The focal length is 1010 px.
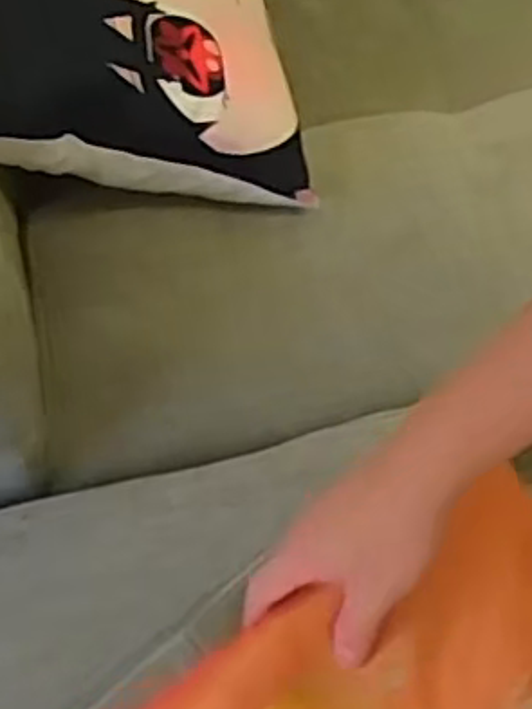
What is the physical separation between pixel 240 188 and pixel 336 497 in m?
0.491

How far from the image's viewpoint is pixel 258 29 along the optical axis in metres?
0.940

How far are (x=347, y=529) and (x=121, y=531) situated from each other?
0.370 m

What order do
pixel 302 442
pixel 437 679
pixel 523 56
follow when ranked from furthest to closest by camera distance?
pixel 523 56, pixel 302 442, pixel 437 679

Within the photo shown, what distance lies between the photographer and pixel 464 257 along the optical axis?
100.4 cm

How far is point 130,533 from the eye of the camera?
0.835 metres

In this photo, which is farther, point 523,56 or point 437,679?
point 523,56

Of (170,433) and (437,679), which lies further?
(170,433)

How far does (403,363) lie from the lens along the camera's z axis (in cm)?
97.6

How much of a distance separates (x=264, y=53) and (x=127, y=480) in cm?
40.8

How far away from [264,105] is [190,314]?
213 mm

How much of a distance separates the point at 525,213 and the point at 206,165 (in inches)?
13.19

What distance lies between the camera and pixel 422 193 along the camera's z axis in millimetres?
1016

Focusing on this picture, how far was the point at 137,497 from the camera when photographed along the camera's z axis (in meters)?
0.856

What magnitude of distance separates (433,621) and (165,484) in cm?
34.1

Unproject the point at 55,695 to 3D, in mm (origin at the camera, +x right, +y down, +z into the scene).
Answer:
(-153, 245, 789)

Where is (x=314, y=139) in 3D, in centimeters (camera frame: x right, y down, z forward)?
(5.0, -22.1, 101.6)

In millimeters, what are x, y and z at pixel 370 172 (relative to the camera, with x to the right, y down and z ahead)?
(108, -187, 1018)

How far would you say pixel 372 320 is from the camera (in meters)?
0.993

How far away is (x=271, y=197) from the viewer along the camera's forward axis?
0.947 meters

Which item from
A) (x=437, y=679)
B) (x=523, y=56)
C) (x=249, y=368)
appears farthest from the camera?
(x=523, y=56)

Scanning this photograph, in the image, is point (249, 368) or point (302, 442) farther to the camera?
point (249, 368)

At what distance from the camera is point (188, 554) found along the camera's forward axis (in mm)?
816
